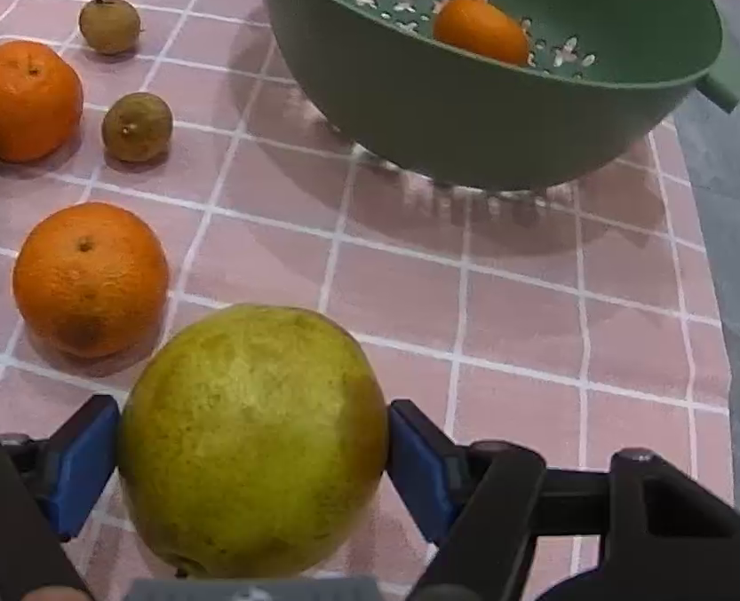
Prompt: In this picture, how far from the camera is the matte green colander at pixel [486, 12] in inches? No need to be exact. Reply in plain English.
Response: Looking through the camera, the matte green colander at pixel [486, 12] is about 11 inches away.

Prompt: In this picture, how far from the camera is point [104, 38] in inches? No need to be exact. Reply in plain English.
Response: Looking through the camera, point [104, 38] is about 10 inches away.

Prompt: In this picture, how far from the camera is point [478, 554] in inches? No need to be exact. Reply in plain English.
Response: Looking through the camera, point [478, 554] is about 3 inches away.

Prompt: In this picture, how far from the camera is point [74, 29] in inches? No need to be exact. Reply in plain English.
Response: Looking through the camera, point [74, 29] is about 11 inches away.

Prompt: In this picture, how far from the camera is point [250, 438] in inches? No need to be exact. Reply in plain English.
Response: Looking through the camera, point [250, 438] is about 4 inches away.

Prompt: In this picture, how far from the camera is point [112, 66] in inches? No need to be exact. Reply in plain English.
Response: Looking through the camera, point [112, 66] is about 11 inches away.

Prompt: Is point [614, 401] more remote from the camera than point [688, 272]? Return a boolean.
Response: false

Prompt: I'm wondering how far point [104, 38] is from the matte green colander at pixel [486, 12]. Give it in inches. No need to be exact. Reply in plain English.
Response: In the real scene, the matte green colander at pixel [486, 12] and point [104, 38] are separated by 7 inches, point to point.

